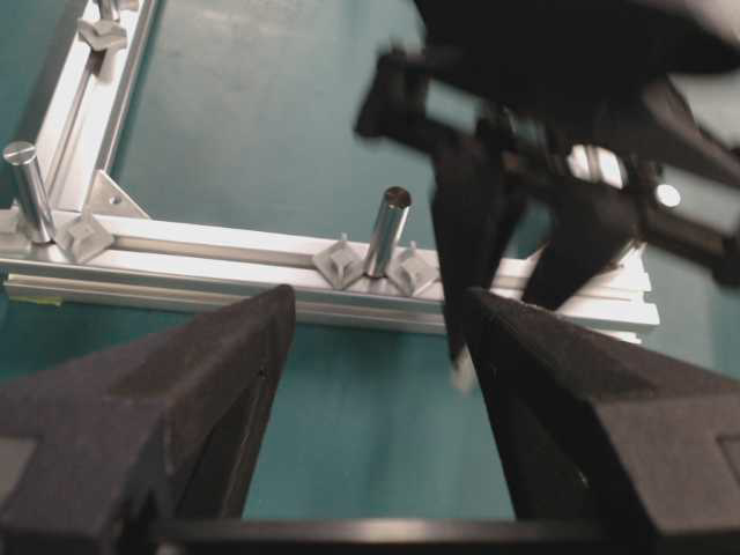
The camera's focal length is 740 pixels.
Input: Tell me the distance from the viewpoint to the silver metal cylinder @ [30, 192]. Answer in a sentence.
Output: The scene depth at the silver metal cylinder @ [30, 192] is 11.4 in.
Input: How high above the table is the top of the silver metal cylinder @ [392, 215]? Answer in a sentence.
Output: Measured up from the table, the highest point of the silver metal cylinder @ [392, 215] is at 3.2 in.
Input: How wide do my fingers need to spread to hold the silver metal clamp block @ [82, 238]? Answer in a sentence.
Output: To fit around the silver metal clamp block @ [82, 238], the fingers should spread 0.7 in.
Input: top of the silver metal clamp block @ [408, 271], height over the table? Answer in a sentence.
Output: Measured up from the table, the highest point of the silver metal clamp block @ [408, 271] is at 1.3 in.
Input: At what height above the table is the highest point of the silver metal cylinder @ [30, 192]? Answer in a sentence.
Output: Measured up from the table, the highest point of the silver metal cylinder @ [30, 192] is at 3.1 in.
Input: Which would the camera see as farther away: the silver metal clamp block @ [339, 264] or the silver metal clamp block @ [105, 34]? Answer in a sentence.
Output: From the camera's viewpoint, the farther of the silver metal clamp block @ [339, 264] and the silver metal clamp block @ [105, 34] is the silver metal clamp block @ [105, 34].
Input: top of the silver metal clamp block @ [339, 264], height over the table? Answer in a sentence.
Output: The top of the silver metal clamp block @ [339, 264] is 1.3 in above the table.
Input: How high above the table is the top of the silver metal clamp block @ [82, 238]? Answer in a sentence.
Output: Measured up from the table, the highest point of the silver metal clamp block @ [82, 238] is at 1.3 in.
